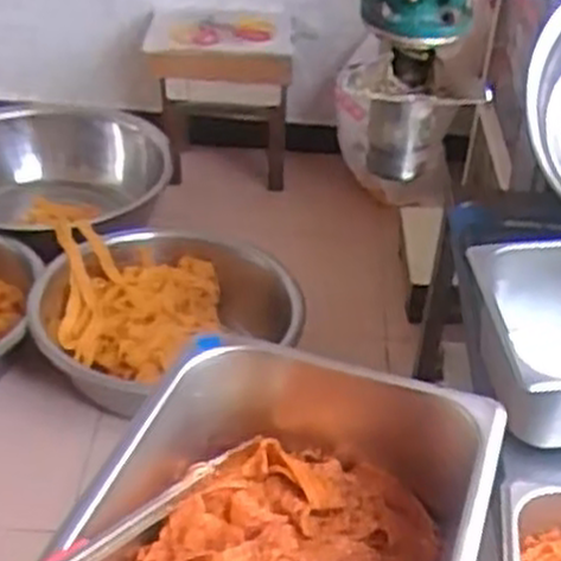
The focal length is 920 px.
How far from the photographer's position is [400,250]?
222.3 cm

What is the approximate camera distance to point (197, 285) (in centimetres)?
197.0

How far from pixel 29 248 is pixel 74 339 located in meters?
0.27

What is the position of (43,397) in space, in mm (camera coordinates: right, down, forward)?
(-469, 236, 1846)

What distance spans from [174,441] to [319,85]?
1.77 meters

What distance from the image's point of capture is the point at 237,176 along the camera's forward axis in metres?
2.50

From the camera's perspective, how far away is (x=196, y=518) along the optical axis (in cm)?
69.2

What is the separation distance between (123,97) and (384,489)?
195.2 cm

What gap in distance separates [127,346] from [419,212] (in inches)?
31.96

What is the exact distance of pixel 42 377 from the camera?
5.971 feet

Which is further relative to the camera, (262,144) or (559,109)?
(262,144)

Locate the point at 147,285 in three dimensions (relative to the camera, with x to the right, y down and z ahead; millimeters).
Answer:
(-276, 13, 1950)

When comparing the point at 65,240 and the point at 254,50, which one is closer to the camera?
the point at 65,240

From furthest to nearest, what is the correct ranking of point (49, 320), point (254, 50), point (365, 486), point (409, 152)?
1. point (254, 50)
2. point (49, 320)
3. point (409, 152)
4. point (365, 486)

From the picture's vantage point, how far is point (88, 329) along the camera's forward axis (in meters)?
1.89

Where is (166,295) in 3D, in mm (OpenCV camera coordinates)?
(-236, 35, 1939)

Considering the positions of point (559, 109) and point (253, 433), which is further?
point (559, 109)

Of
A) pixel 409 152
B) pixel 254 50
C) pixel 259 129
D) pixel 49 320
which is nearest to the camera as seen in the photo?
pixel 409 152

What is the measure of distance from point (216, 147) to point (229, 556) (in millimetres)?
2043

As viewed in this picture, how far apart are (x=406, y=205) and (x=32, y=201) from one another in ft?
3.09

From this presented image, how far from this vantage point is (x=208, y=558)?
0.64m

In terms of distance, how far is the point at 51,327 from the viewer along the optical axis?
1902 mm

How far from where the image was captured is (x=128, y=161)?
2390mm
